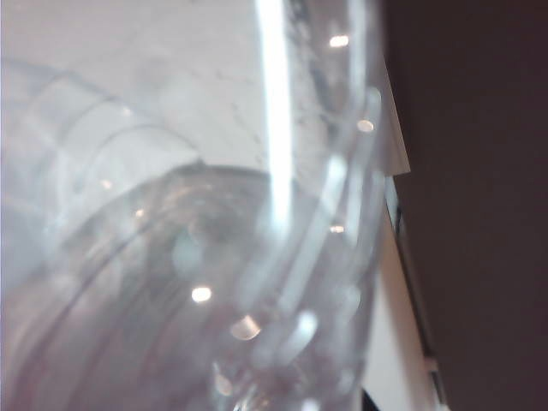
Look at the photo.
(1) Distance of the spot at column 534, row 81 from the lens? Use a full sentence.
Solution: The distance between the lens and the spot at column 534, row 81 is 44.0 cm.
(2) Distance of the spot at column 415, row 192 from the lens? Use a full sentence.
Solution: The distance between the lens and the spot at column 415, row 192 is 54.8 cm.
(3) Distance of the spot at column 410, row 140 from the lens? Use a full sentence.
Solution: The distance between the lens and the spot at column 410, row 140 is 52.6 cm.
